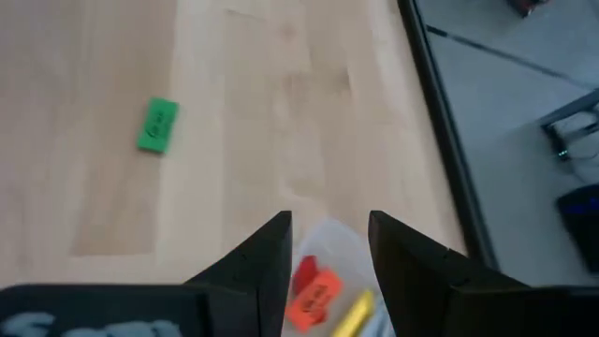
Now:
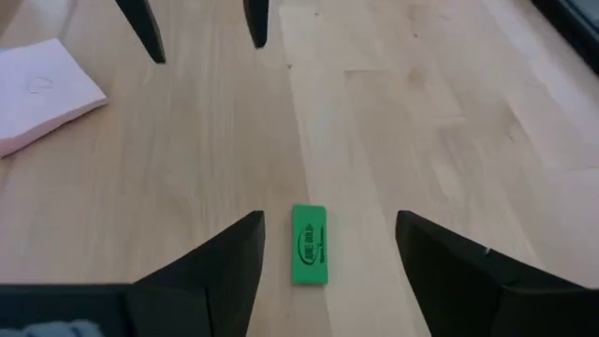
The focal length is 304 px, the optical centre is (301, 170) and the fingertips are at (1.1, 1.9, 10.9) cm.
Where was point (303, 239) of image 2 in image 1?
[153, 120]
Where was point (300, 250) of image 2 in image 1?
[149, 127]
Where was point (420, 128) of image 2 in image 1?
[276, 69]
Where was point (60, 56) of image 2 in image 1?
out of view
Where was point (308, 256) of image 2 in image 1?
[154, 131]
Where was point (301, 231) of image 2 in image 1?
[153, 115]
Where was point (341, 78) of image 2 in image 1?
[223, 14]
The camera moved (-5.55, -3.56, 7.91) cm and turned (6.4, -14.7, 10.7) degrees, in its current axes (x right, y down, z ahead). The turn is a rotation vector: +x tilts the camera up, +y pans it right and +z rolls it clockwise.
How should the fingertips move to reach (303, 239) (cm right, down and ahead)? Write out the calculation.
Same point in image 1: (153, 120)
Lens distortion: small
Corrected for the turn = (153, 120) rotated by (-6.4, 14.7, -10.7) degrees = (238, 176)
Disparity in x = 238 − 303 = -65 px
Pixels from centre = 238 − 301 = -63 px
Depth = (focal length × move right − pixels from centre × move ahead) / disparity = (304 × (-5.55) − (-63) × 7.91) / (-65) = (-1687.2 − (-498.33)) / (-65) = -1188.87 / (-65) = 18.3 cm
Right of the camera = (x − centre x) × depth / focal length = (303 − 301) × 18.3 / 304 = 0.1 cm
Down from the camera = (y − centre y) × depth / focal length = (239 − 170) × 18.3 / 304 = 4.2 cm
From the fingertips = (right, down, depth) − fingertips = (0.1, 4.2, 18.3) − (1.1, 1.9, 10.9) = (-1.0, 2.3, 7.4) cm
Between the fingers? no
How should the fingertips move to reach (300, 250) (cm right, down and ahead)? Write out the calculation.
Same point in image 1: (149, 127)
Lens distortion: small
Corrected for the turn = (149, 127) rotated by (-6.4, 14.7, -10.7) degrees = (236, 183)
Disparity in y = 183 − 250 = -67 px
Pixels from centre = 183 − 170 = 13 px
Depth = (focal length × move down − pixels from centre × move ahead) / disparity = (304 × (-3.56) − 13 × 7.91) / (-67) = (-1082.24 − 102.83) / (-67) = -1185.07 / (-67) = 17.7 cm
Right of the camera = (x − centre x) × depth / focal length = (300 − 301) × 17.7 / 304 = -0.1 cm
Down from the camera = (y − centre y) × depth / focal length = (250 − 170) × 17.7 / 304 = 4.7 cm
From the fingertips = (right, down, depth) − fingertips = (-0.1, 4.7, 17.7) − (1.1, 1.9, 10.9) = (-1.2, 2.8, 6.8) cm
Between the fingers? no
